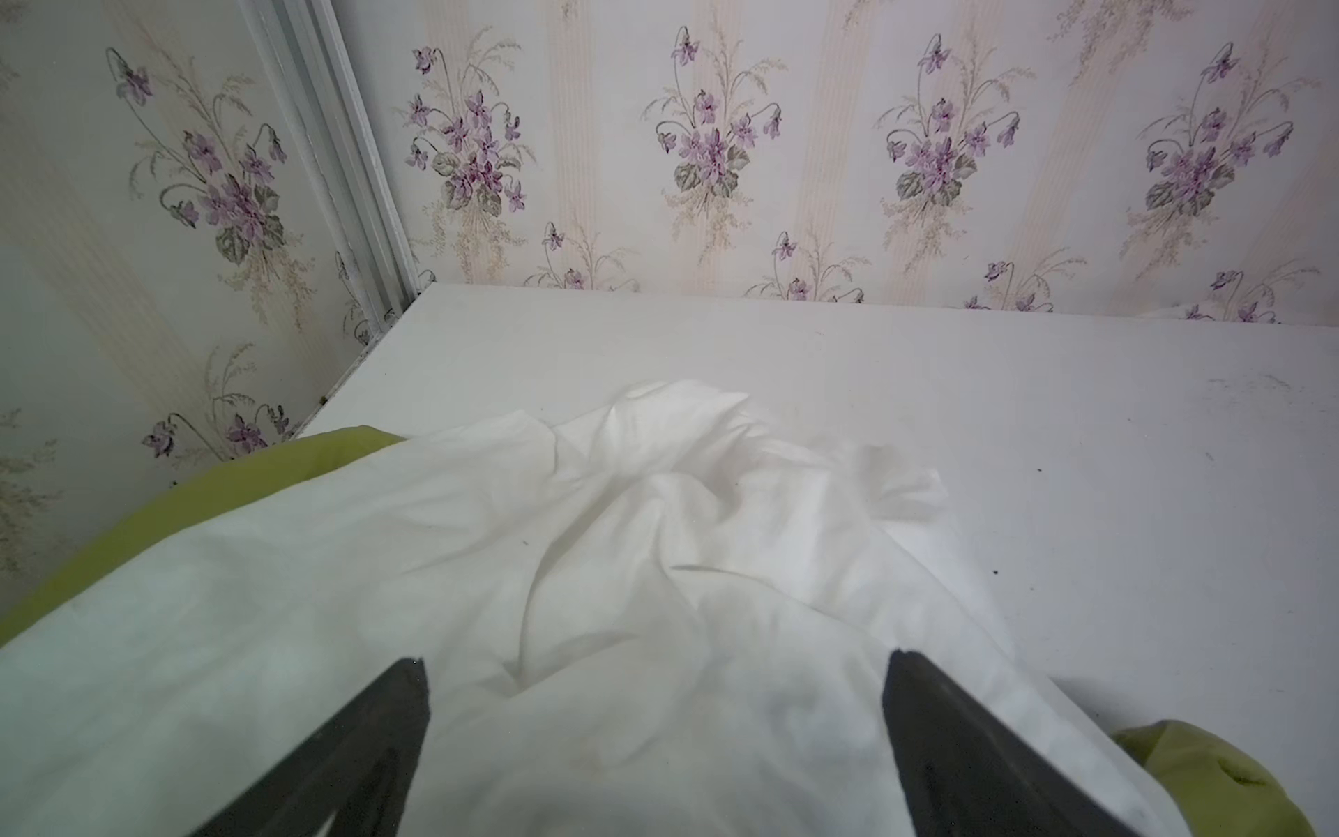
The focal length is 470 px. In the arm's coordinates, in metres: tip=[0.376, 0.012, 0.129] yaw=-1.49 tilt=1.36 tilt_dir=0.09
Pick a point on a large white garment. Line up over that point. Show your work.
Large white garment: at (653, 582)
Where the gripper would land: (659, 773)
Gap right in the image ≈ -0.002 m
Gap up in the image ≈ 0.060 m
Image right, in the arm's axes = (cos(yaw), sin(yaw)) = (cos(-1.49), sin(-1.49)) = (0.081, -0.997)
Image up, in the arm's axes = (-sin(yaw), cos(yaw)) = (0.997, 0.081)
Move = gap right × image right + gap up × image up = -0.002 × (0.081, -0.997) + 0.060 × (0.997, 0.081) = (0.060, 0.007) m
New position = tip + move = (0.376, 0.012) + (0.060, 0.007) = (0.436, 0.019) m
Distance to move = √(0.060² + 0.007²) = 0.060 m
Lined up already (within 0.02 m)? 0.060 ≥ 0.02, so no
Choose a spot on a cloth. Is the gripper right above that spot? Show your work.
Cloth: at (1206, 771)
Where the gripper would land: (659, 773)
Gap right in the image ≈ 0.164 m
Gap up in the image ≈ 0.004 m
Image right, in the arm's axes = (cos(yaw), sin(yaw)) = (cos(-1.49), sin(-1.49)) = (0.081, -0.997)
Image up, in the arm's axes = (-sin(yaw), cos(yaw)) = (0.997, 0.081)
Move = gap right × image right + gap up × image up = 0.164 × (0.081, -0.997) + 0.004 × (0.997, 0.081) = (0.017, -0.163) m
New position = tip + move = (0.376, 0.012) + (0.017, -0.163) = (0.393, -0.151) m
Distance to move = √(0.017² + (-0.163)²) = 0.164 m
Lined up (within 0.02 m)? 0.164 ≥ 0.02, so no
